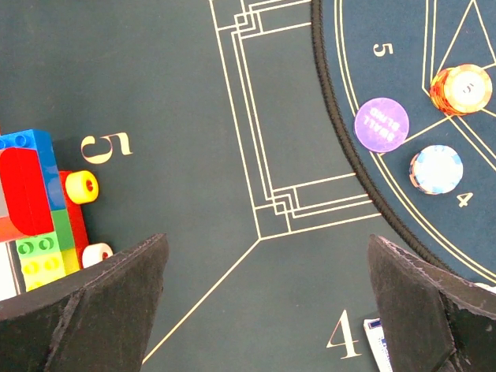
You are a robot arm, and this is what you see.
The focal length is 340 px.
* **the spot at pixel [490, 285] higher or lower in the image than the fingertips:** Lower.
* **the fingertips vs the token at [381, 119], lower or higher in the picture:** Lower.
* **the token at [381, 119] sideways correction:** Right by 9.2 cm.
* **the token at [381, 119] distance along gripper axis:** 15.8 cm.
